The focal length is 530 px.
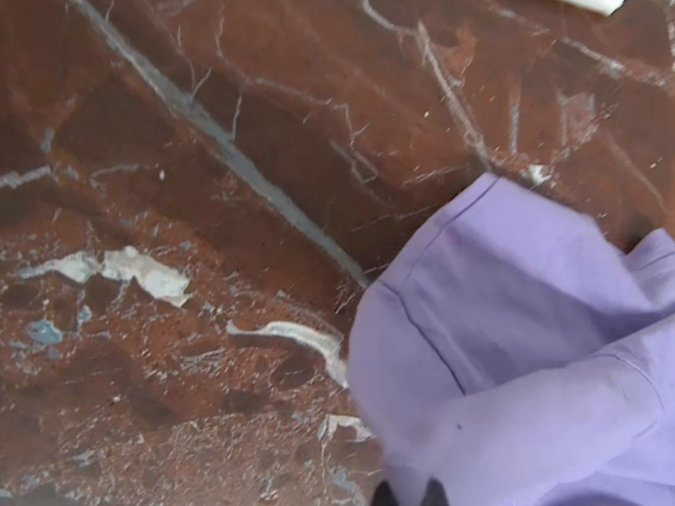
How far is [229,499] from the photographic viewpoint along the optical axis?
21.8cm

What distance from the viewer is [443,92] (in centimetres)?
24.7

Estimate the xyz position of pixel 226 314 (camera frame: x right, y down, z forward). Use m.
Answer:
(-0.042, 0.022, 0.221)

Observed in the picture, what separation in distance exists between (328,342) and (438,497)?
0.142m

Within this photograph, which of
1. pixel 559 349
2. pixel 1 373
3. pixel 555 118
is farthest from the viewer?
pixel 555 118

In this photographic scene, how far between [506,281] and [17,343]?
0.188 metres

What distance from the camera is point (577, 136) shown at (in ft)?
0.867

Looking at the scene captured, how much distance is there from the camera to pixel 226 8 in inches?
8.87

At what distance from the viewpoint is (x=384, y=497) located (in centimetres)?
9.1

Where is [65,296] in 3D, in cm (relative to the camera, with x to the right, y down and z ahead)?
(-9.6, 1.4, 20.8)

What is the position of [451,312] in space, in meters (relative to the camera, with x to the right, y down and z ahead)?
(0.050, 0.024, 0.230)

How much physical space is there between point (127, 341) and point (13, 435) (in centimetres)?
4.3

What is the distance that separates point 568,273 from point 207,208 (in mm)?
160

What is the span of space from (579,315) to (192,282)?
0.552 feet

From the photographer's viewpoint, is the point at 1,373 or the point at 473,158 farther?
the point at 473,158

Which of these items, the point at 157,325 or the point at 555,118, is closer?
the point at 157,325

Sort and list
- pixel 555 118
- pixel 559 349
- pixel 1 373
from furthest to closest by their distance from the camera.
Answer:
pixel 555 118, pixel 559 349, pixel 1 373

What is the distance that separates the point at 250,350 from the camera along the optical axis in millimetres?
222

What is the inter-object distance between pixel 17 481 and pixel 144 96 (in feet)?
0.439

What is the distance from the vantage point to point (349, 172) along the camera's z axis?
235mm

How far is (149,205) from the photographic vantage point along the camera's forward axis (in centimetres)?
21.6

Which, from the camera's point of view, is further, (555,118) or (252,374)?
(555,118)

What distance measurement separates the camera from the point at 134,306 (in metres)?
0.213
